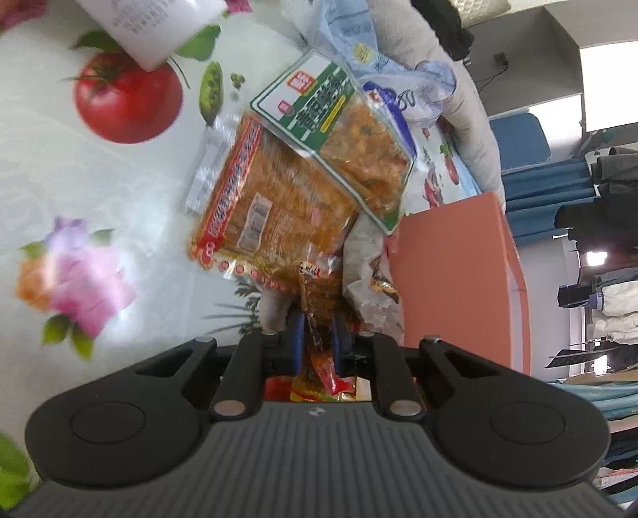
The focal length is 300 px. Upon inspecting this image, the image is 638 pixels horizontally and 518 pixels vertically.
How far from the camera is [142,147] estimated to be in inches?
5.08

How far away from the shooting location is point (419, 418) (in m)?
0.057

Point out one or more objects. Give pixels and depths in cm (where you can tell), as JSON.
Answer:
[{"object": "narrow red-and-yellow packet", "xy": [319, 303]}, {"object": "flower-print bench", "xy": [100, 191], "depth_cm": 11.0}]

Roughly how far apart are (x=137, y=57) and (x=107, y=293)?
11.8cm

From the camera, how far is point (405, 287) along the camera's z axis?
0.266 m

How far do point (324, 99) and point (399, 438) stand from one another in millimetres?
200

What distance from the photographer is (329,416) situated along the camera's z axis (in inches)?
2.28

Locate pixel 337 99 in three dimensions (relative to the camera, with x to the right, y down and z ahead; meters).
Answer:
(0.014, -0.111, 0.200)

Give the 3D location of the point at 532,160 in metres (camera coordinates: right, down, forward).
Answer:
(1.185, -0.496, 1.294)

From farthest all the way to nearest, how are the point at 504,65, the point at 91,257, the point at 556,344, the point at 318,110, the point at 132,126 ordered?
the point at 556,344
the point at 504,65
the point at 318,110
the point at 132,126
the point at 91,257

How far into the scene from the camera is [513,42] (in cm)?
125.4

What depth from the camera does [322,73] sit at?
191 millimetres

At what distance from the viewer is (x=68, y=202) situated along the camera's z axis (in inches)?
3.82

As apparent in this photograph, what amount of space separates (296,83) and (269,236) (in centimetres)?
10.4

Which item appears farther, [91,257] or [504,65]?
[504,65]

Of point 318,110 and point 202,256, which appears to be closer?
point 202,256

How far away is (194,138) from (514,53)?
7.169ft

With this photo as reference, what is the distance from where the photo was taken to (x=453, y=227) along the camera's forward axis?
0.254 metres
